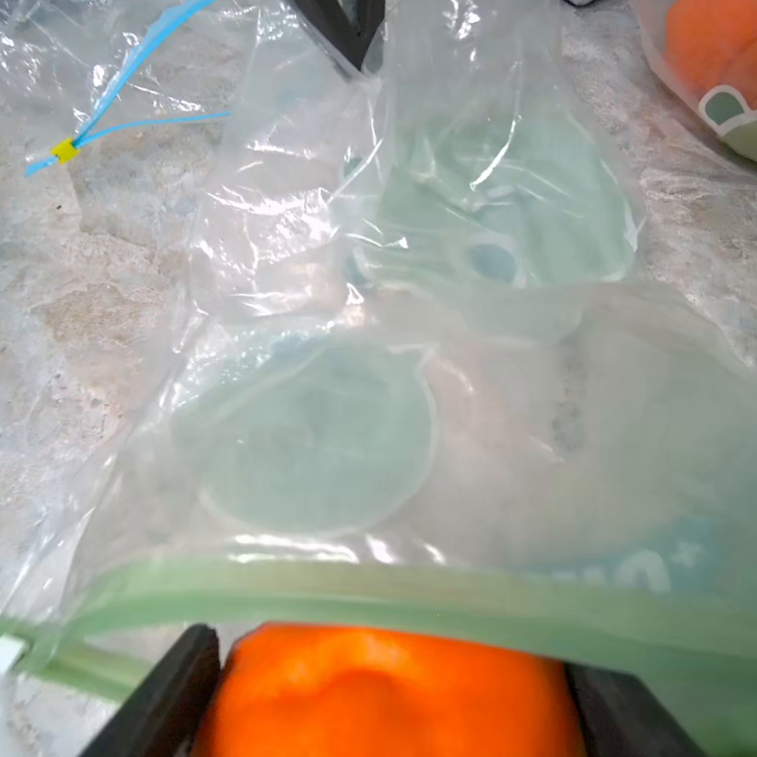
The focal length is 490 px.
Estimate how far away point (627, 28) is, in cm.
36.4
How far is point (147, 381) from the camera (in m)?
0.239
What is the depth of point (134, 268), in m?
0.274
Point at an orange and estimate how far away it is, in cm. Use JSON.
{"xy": [416, 747], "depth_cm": 6.2}
